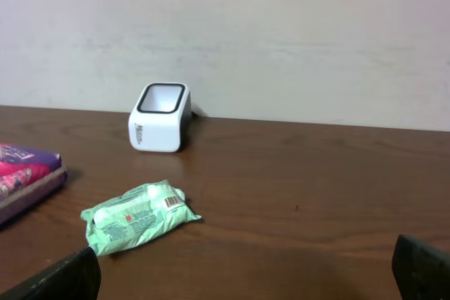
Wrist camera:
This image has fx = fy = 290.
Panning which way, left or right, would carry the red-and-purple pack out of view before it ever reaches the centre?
Right.
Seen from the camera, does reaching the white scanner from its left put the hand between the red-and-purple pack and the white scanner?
Yes.
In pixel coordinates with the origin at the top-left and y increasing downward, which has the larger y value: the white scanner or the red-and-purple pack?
The red-and-purple pack.
